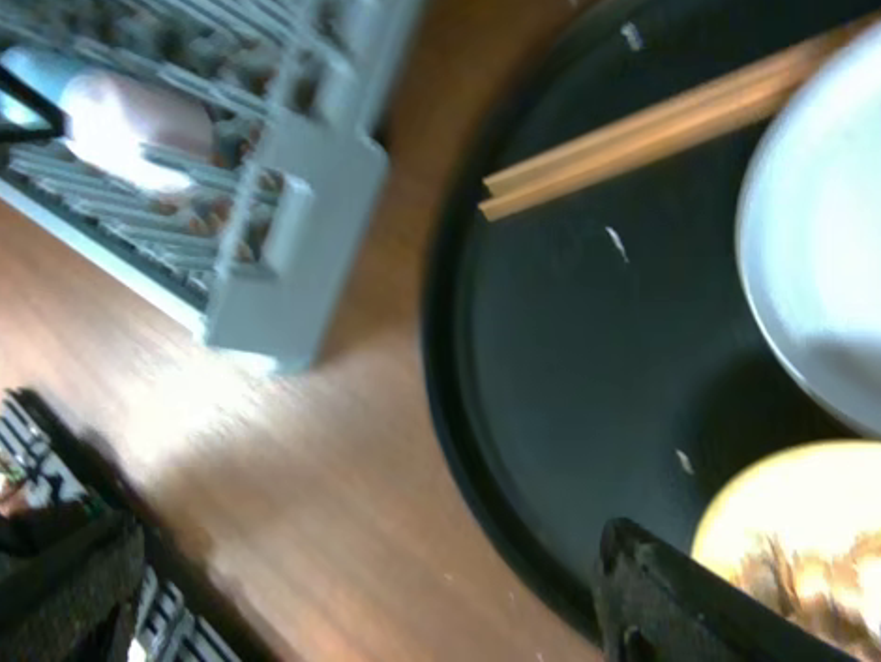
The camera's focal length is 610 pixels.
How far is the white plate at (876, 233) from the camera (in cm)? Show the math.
Actual size ~ 16.2 cm
Opposite edges: (851, 44), (851, 424)
Size in pixels = 424 - 44 = 380 px
Distance = focal length * actual size / size in pixels = 610 * 16.2 / 380 = 26.0 cm
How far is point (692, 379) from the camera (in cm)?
30.1
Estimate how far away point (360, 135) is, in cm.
37.6
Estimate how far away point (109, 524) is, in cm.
8.6
